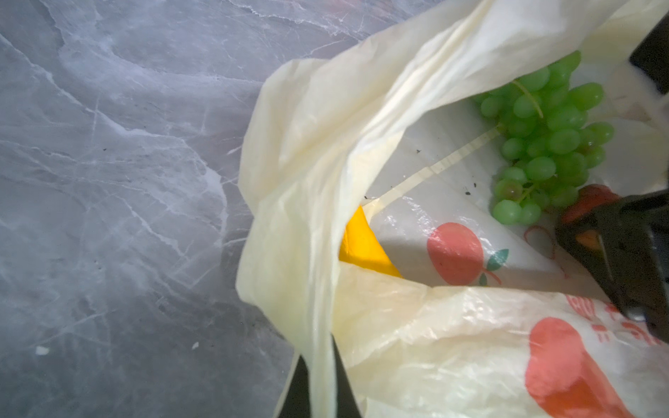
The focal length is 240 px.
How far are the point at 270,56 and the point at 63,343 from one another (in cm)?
22.6

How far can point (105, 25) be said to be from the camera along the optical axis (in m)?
0.18

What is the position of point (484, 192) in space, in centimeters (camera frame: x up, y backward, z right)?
(1.3, -20.9, 12.6)

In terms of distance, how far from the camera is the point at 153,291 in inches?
5.01

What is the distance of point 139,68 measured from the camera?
0.564ft

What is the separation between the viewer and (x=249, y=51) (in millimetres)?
204

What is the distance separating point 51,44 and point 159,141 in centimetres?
10.9

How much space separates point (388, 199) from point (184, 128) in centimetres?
15.6

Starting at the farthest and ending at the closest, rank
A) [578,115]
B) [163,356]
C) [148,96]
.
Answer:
[578,115] → [148,96] → [163,356]

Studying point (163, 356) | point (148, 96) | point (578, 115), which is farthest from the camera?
point (578, 115)

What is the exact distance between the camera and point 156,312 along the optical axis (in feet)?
0.41

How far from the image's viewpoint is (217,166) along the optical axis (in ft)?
0.53

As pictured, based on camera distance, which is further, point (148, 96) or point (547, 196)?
point (547, 196)

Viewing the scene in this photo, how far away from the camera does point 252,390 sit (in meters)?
0.12

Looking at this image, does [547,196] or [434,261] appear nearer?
[434,261]

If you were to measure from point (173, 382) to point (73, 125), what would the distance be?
0.537ft

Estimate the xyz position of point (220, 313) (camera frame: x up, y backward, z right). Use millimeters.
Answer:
(-56, -132, -65)

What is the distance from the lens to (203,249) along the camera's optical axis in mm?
141

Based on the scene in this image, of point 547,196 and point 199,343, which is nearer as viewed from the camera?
point 199,343

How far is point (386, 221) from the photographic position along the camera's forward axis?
0.576ft

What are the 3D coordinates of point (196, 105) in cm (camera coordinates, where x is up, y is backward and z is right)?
(7.2, -17.3, -10.4)

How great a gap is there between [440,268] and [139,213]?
0.655 feet

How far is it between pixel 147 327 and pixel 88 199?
0.265 ft
